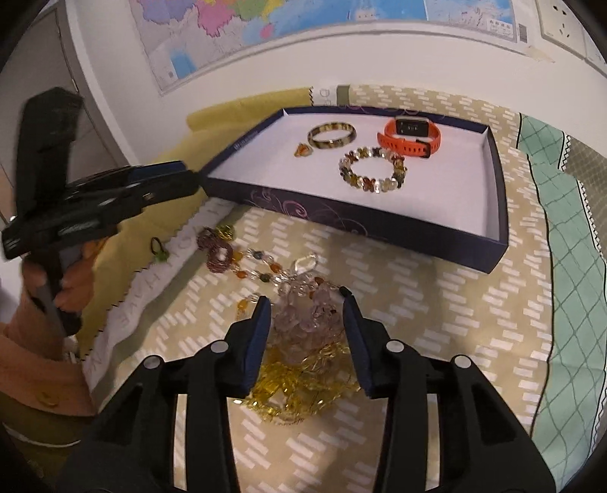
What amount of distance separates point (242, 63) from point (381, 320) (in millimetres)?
517

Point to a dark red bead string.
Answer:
[218,250]

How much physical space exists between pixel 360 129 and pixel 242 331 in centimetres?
26.8

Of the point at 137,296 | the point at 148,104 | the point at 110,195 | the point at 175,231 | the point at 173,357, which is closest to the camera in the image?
the point at 110,195

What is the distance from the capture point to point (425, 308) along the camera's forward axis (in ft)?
0.40

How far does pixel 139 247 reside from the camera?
0.755 feet

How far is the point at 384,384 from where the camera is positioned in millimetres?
62

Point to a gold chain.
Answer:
(300, 387)

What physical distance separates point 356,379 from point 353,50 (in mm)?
408

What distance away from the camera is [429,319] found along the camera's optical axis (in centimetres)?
11.6

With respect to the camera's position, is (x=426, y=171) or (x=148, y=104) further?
(x=148, y=104)

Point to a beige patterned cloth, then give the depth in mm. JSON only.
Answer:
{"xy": [436, 322], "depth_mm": 113}

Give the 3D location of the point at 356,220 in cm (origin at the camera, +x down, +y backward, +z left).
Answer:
(-1.6, -15.7, -3.5)

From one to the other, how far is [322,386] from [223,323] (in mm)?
79

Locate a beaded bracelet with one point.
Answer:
(374, 170)

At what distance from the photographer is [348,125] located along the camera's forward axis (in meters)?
0.27

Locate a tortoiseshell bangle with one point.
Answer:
(331, 135)

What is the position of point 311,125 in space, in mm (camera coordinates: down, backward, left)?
(-168, -301, -8)

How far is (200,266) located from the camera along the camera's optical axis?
0.615 ft

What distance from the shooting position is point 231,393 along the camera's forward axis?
0.06m

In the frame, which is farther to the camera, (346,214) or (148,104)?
(148,104)

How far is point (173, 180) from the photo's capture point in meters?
0.13

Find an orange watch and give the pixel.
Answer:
(414, 137)
